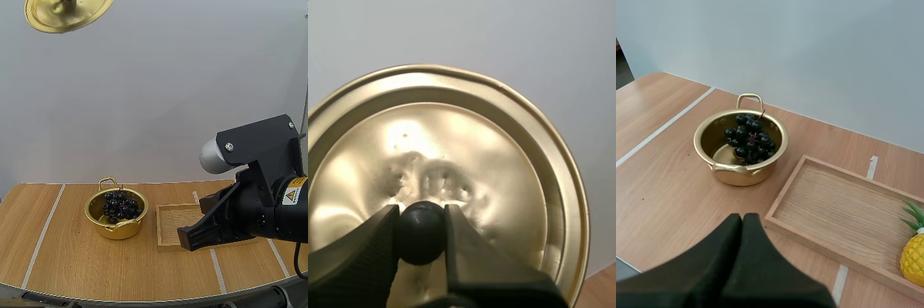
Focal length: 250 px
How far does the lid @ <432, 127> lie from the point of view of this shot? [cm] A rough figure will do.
14

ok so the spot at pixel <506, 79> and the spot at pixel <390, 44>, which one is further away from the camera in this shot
spot at pixel <506, 79>

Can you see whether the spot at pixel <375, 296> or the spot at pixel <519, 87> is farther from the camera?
spot at pixel <519, 87>

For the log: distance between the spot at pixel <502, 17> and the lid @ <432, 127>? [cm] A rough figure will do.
27

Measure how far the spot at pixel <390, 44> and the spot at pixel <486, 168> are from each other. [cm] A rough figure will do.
25

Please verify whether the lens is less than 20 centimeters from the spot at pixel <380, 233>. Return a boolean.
True

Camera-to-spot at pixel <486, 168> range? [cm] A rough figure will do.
14

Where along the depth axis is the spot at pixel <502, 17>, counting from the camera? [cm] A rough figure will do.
34

